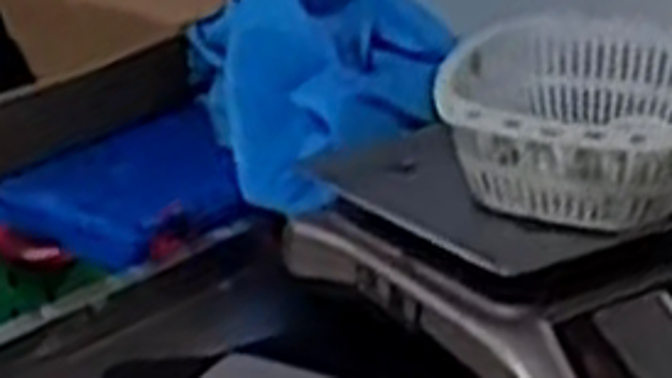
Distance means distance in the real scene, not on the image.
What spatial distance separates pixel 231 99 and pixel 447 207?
0.799ft

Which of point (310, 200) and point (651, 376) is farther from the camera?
point (310, 200)

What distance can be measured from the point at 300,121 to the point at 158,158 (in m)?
0.154

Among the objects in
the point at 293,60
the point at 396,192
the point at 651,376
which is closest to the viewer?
the point at 651,376

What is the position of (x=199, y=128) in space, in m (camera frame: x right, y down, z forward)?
(-0.114, -0.050, 1.437)

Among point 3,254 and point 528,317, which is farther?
point 3,254

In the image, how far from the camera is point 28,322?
3.893 feet

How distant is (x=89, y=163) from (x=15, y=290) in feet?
0.392

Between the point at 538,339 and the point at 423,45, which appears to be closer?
the point at 538,339

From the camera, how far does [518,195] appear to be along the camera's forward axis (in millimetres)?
1197

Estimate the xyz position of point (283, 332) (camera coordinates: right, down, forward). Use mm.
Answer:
(-40, 107, 1287)

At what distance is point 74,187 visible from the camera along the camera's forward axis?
1374mm

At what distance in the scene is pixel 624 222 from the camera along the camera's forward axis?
118.0cm

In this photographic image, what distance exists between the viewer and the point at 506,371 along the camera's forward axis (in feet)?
3.662

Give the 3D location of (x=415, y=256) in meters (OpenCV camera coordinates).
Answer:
(0.054, 0.046, 1.195)

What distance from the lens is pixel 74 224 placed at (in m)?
1.342

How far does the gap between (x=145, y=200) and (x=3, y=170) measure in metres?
0.122

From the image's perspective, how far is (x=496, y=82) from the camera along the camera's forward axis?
4.918ft

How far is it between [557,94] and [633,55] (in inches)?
3.44

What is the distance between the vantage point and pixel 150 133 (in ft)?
4.721

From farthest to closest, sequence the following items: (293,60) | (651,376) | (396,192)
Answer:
(293,60) > (396,192) > (651,376)

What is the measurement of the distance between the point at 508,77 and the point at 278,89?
0.244 meters

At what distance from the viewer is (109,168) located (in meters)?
1.404
